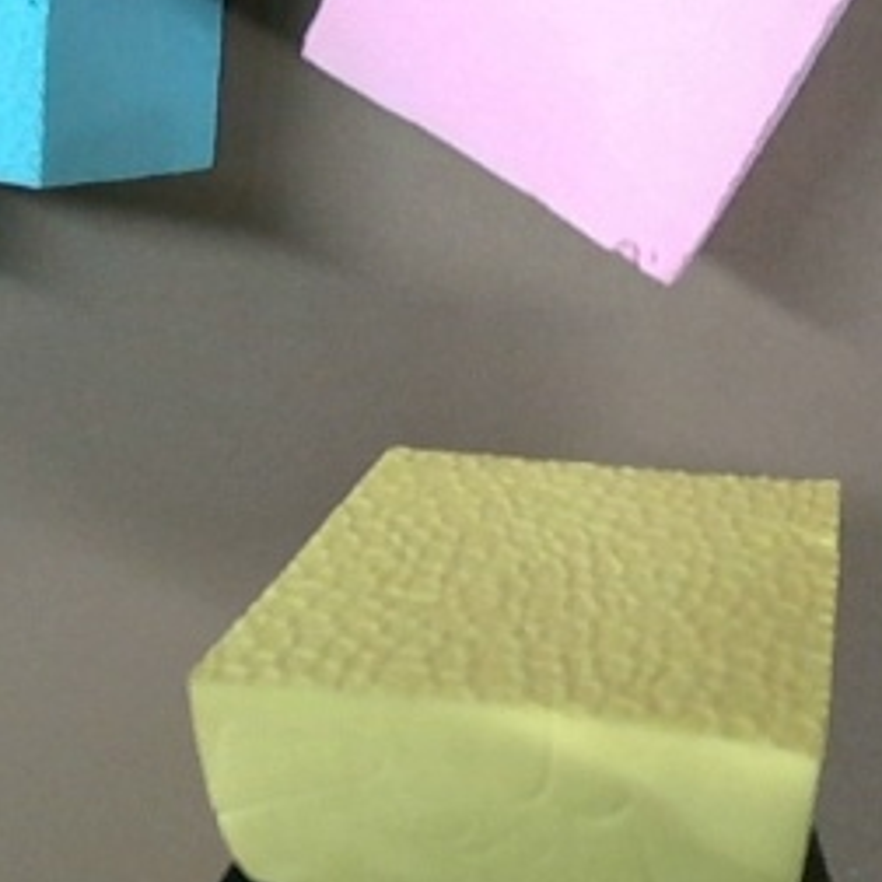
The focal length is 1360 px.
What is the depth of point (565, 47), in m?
0.19
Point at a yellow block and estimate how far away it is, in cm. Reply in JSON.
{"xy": [512, 729], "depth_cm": 12.3}
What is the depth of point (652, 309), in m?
0.26
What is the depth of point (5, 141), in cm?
20.2
